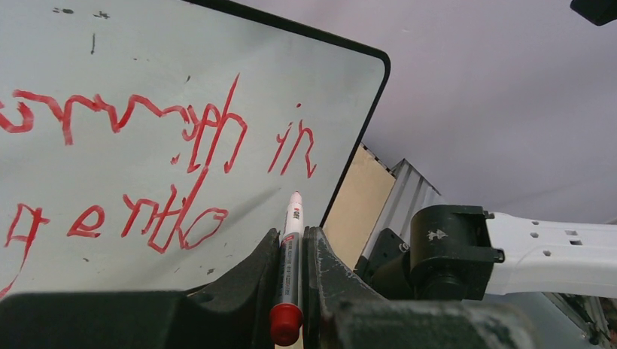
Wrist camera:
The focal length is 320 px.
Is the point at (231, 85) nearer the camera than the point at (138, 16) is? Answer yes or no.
No.
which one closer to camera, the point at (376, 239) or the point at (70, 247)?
point at (70, 247)
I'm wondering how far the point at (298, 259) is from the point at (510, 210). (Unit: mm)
595
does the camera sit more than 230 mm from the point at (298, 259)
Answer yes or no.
No.
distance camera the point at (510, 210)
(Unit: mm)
572
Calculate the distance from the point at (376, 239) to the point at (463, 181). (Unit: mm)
245
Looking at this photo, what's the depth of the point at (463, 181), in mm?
583
